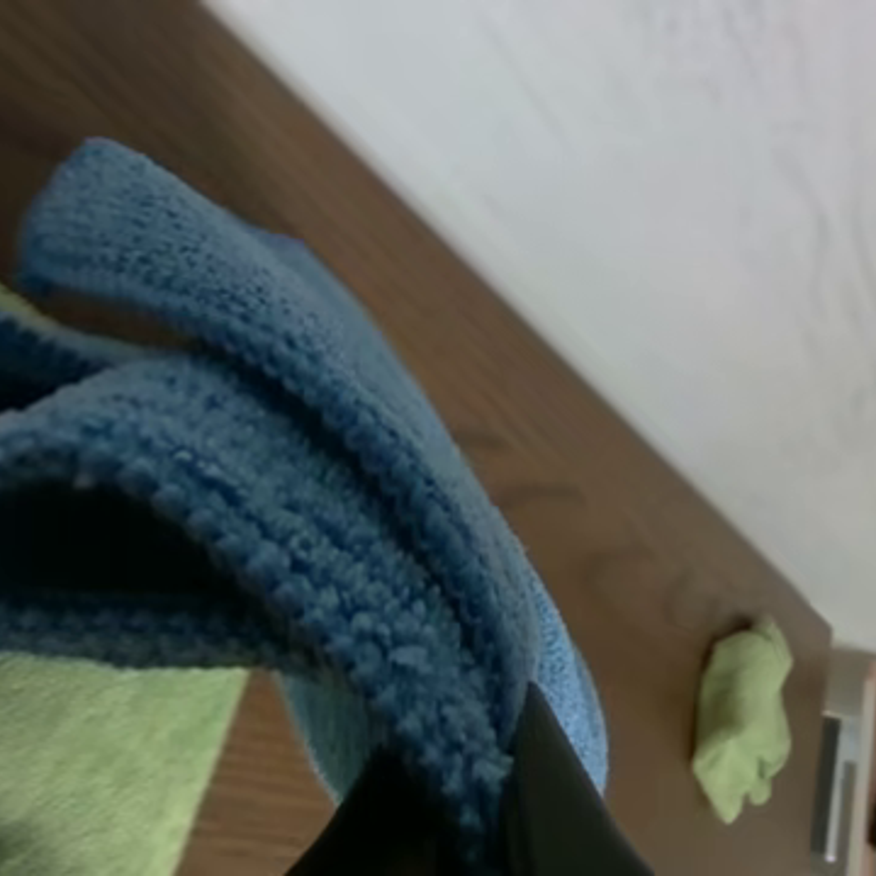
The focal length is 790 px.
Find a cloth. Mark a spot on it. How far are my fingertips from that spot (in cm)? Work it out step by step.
Where the fingertips would meet: pixel (455, 719), depth ≈ 9.5 cm
Cloth: pixel (743, 721), depth ≈ 60.9 cm
Ahead = object depth - fingertip depth = 60.9 - 9.5 = 51.4 cm
Right of the fingertips ≈ 21.7 cm
Down from the fingertips ≈ 18.5 cm
Distance = √(ahead² + right² + down²) = √(51.4² + 21.7² + 18.5²) = 58.8 cm
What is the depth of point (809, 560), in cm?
81.7
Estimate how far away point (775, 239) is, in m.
0.37
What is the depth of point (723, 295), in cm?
41.7
